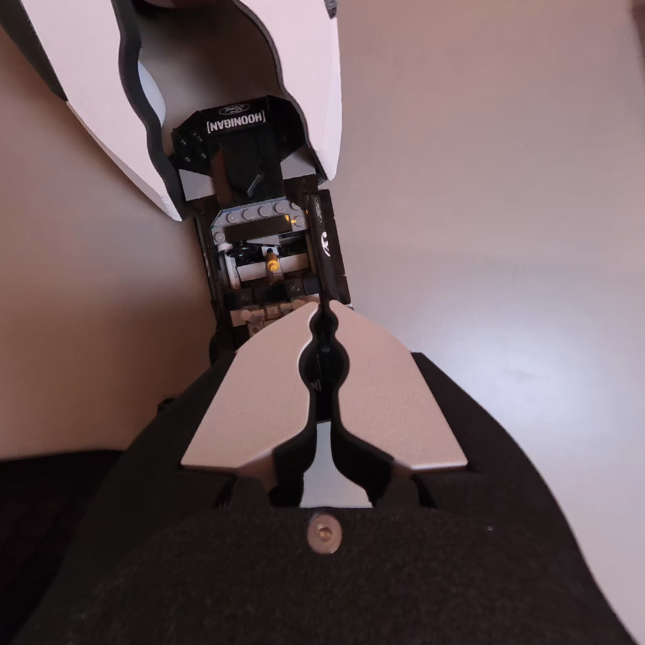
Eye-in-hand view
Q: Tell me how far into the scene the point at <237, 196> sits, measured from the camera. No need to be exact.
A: roughly 14 centimeters
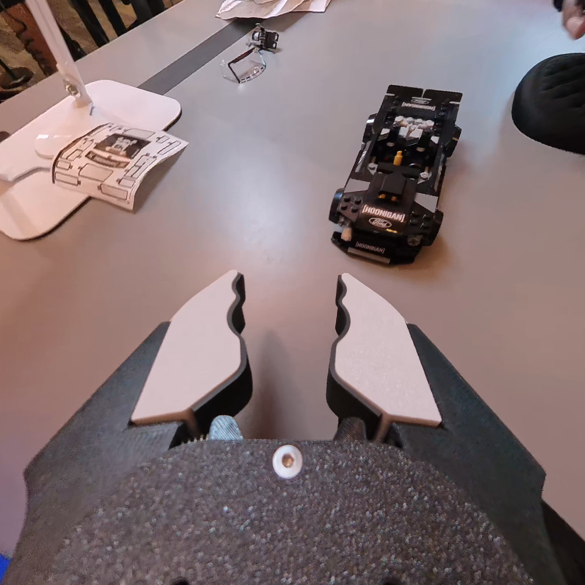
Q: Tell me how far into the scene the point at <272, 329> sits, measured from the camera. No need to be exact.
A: roughly 17 centimeters
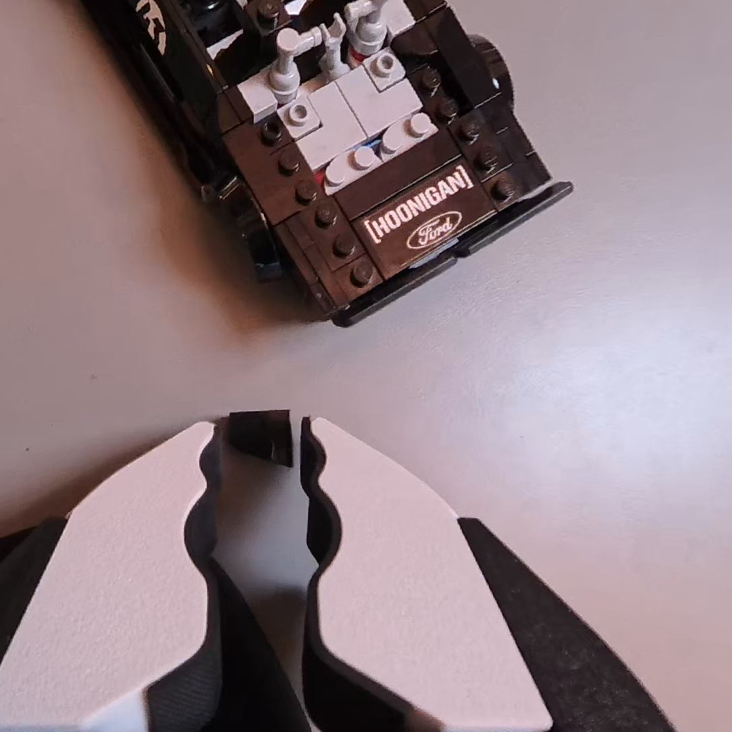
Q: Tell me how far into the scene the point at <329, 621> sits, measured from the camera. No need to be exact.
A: roughly 7 centimeters
